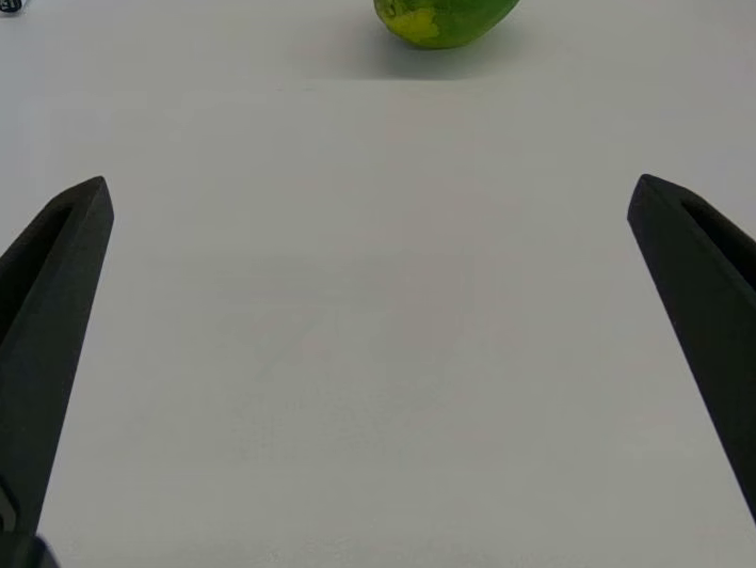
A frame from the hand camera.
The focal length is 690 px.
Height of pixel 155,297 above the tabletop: 0 inches
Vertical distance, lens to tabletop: 7 inches
